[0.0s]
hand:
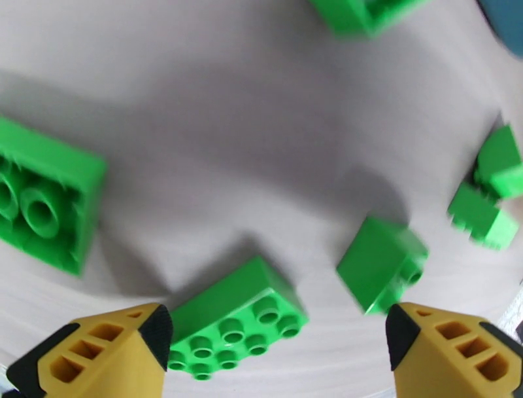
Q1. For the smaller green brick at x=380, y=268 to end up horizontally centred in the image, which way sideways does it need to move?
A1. Left

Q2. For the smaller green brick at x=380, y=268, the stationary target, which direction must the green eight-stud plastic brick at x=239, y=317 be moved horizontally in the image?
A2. Right

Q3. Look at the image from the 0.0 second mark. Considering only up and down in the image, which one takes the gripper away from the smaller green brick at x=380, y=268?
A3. Down

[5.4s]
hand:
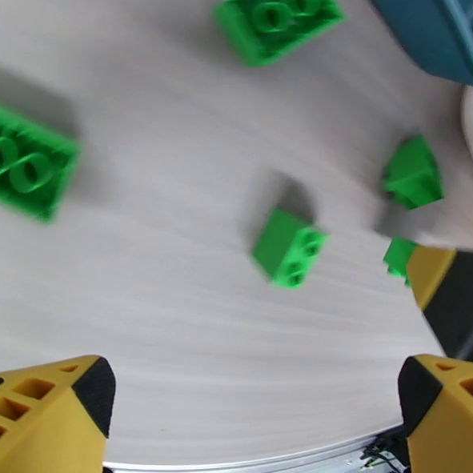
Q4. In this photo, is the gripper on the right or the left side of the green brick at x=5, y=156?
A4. Right

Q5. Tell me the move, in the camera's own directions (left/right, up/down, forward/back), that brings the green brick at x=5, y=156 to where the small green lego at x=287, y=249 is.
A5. Right by 4.3 inches / down by 1.5 inches / forward by 2.4 inches

